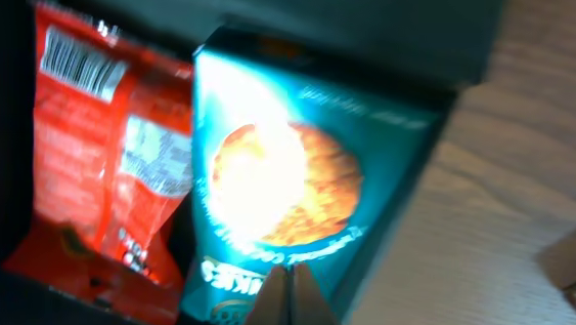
the depth at the spot at pixel x=309, y=74, in cm? 12 centimeters
Next, the distance between the spot at pixel x=319, y=9 and the spot at pixel x=496, y=141. Answer in cm. 12 centimeters
distance camera the spot at pixel x=319, y=9
Answer in cm. 16 centimeters
How long would a straight line from the spot at pixel x=132, y=249 to the spot at pixel x=568, y=81 be, in cm? 25 centimeters
What's the camera depth reading for the spot at pixel x=568, y=81, in cm? 17 centimeters
